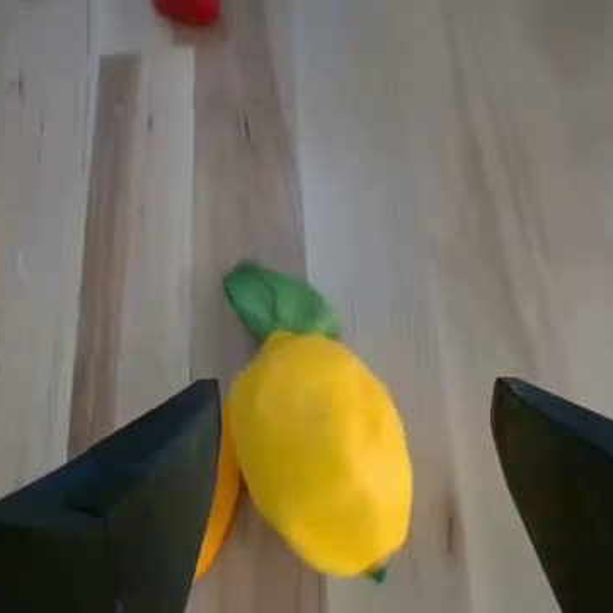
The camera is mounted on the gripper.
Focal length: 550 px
In the hand cam, gripper up or down to aim squarely at the yellow lemon-like fruit?
A: up B: down
-> B
Which way must you shift to be aligned with the green leaf: left or right?
A: right B: left
-> B
How far does the hand need to go straight ahead to be even with the yellow lemon-like fruit?
-> 0.023 meters
The yellow lemon-like fruit, left or right of the fingertips, and how much?
-> 0.009 meters to the left
Give the along-axis distance from the fingertip plane to the green leaf.
A: 0.123 meters B: 0.075 meters
-> B
